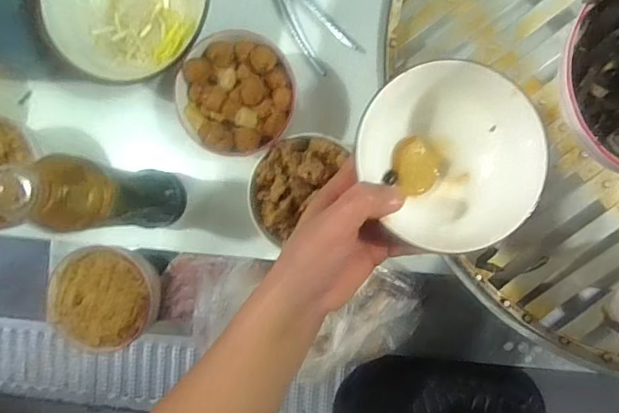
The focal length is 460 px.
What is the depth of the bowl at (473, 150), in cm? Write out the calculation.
Endpoints: (353, 155), (549, 155)
Physical size: about 14.9 cm
Size in the image = 549 - 353 = 196 px
Depth = focal length * physical size / size in the image = 460 * 14.9 / 196 = 35.0 cm
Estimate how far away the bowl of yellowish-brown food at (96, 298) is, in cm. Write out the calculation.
Endpoints: (46, 298), (160, 298)
Physical size: about 14.1 cm
Size in the image = 160 - 46 = 114 px
Depth = focal length * physical size / size in the image = 460 * 14.1 / 114 = 56.9 cm
